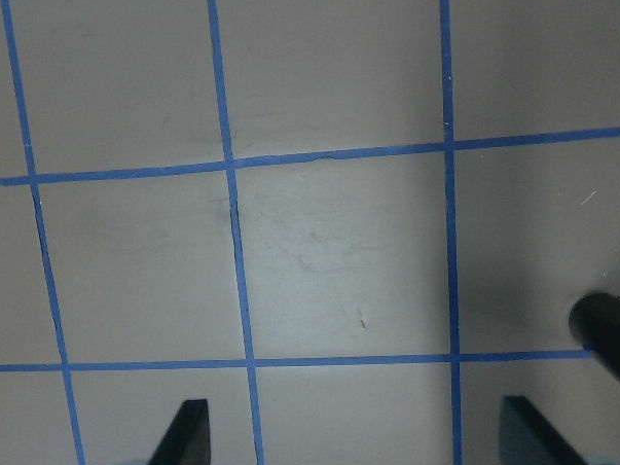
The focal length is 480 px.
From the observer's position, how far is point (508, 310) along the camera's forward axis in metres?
0.525

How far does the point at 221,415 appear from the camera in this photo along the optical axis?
590 millimetres

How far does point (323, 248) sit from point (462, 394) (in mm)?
234

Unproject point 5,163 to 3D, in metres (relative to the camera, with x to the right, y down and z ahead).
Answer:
(-0.362, -0.083, 0.570)

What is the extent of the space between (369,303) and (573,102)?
0.983ft

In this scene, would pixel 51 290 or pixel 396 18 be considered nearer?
pixel 396 18

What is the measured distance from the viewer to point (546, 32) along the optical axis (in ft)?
1.553

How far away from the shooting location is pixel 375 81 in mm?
502

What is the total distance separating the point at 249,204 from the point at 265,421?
0.879 ft

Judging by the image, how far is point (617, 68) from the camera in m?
0.470

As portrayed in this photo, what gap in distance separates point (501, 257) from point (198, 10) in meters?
0.421

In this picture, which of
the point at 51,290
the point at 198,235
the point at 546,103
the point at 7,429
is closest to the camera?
the point at 546,103

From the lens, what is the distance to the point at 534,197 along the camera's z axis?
50.1cm

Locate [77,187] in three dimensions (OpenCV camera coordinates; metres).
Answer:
(-0.274, -0.053, 0.563)

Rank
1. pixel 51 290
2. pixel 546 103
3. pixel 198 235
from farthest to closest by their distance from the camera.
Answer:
1. pixel 51 290
2. pixel 198 235
3. pixel 546 103

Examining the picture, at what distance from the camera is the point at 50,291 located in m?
0.591

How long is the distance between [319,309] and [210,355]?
0.147 m

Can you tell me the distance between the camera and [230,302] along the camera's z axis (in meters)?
0.564

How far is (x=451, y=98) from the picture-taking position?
1.625ft

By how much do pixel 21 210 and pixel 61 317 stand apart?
0.457 ft

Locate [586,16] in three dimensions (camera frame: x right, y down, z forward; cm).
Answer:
(27.4, -21.3, 46.6)
